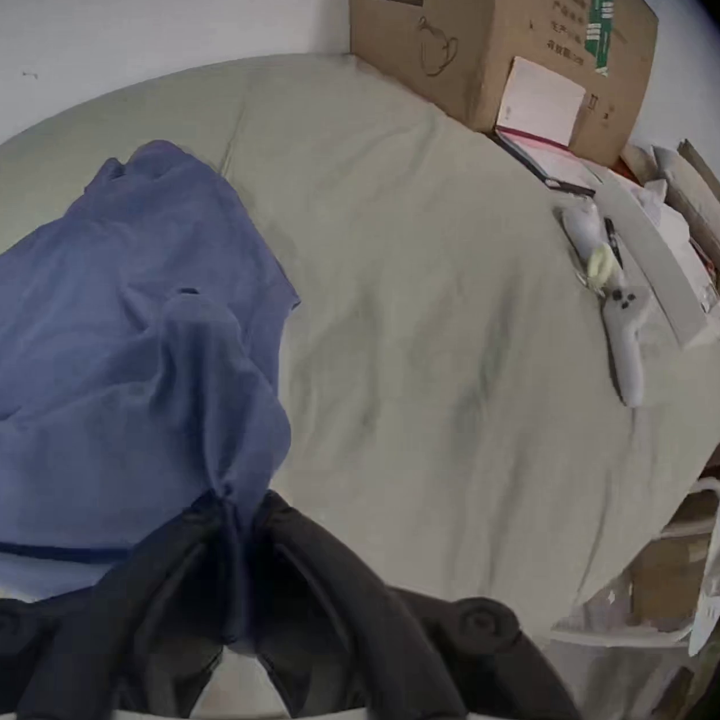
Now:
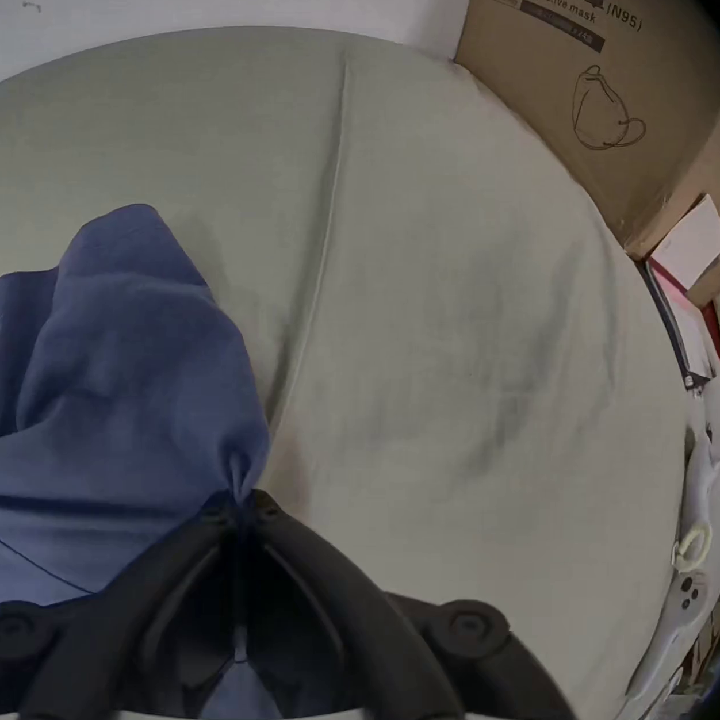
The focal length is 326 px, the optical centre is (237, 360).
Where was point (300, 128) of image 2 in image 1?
[222, 121]
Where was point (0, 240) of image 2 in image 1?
[80, 192]
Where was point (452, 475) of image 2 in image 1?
[289, 201]
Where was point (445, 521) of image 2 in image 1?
[288, 212]
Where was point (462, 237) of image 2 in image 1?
[300, 140]
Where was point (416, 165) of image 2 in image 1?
[282, 121]
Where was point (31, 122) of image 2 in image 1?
[68, 149]
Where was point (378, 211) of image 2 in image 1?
[255, 142]
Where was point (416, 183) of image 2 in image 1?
[279, 127]
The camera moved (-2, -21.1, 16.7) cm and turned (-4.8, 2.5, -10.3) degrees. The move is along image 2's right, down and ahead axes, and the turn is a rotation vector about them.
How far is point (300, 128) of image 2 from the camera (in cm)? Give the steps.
Match in image 1: (222, 121)
Lens distortion: too large to triangulate
Depth ≈ 20.4 cm
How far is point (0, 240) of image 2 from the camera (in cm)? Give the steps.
Match in image 1: (80, 192)
Lens distortion: too large to triangulate
Depth ≈ 17.3 cm
